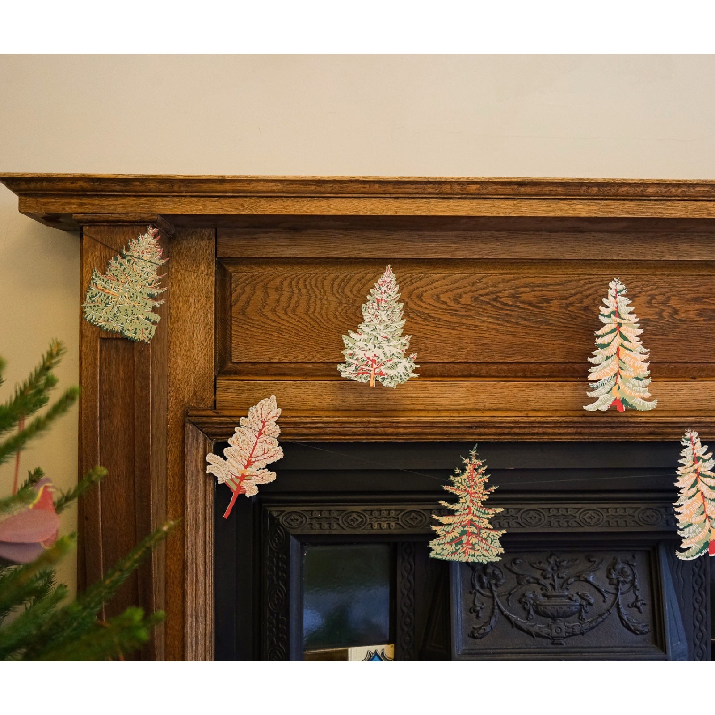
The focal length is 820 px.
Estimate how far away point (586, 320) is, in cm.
106.1
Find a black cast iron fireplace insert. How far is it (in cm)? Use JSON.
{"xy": [436, 609], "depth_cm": 108.9}
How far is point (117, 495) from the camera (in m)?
0.977
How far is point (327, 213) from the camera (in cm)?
97.5
